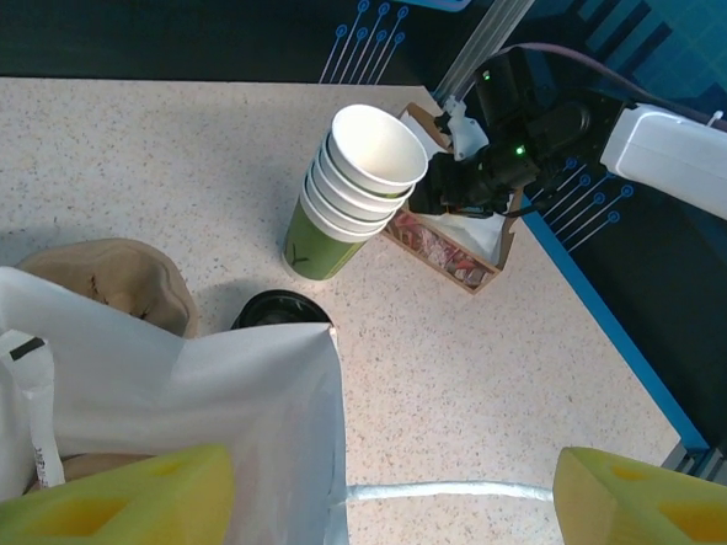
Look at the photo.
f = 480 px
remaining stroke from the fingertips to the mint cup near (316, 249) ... 35.6 centimetres
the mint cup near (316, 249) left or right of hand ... Left
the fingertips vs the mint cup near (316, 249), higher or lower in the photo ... Lower
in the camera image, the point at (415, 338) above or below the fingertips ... Above
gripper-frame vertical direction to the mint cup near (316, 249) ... Down
